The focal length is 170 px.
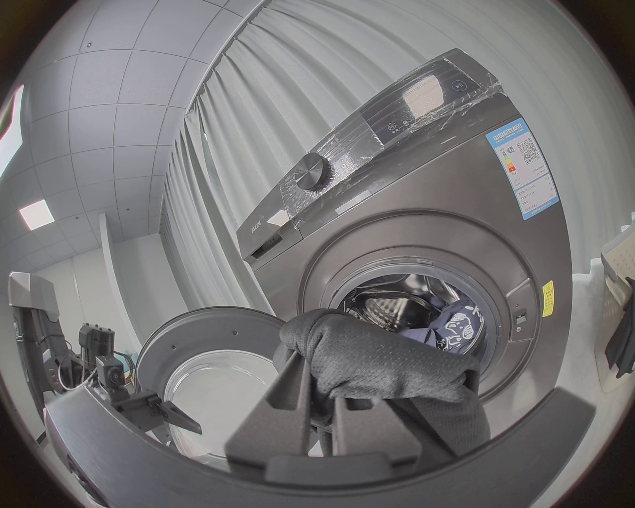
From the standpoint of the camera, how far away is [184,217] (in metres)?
1.714

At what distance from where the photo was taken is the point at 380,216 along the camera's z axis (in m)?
0.235

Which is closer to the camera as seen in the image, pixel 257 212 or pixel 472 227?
pixel 472 227

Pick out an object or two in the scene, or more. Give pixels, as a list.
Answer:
- black garment (378, 358)

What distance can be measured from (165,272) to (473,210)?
184.80 inches

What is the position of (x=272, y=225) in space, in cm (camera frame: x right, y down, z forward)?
(-9.4, -5.5, 34.0)

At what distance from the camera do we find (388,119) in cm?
18.0

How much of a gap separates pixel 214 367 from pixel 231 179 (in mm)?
1344

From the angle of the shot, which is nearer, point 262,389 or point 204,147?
point 262,389

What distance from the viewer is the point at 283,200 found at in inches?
12.38

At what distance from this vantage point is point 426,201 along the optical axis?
0.631 feet

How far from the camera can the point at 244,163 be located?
1110mm

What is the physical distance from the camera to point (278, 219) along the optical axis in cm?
32.6

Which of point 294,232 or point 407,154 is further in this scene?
point 294,232

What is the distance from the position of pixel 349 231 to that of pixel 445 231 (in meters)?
0.141

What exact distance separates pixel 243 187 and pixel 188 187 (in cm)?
88.8

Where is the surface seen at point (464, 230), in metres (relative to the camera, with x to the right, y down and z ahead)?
(0.186, -0.029, 0.179)

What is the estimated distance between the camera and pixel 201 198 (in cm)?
135.7
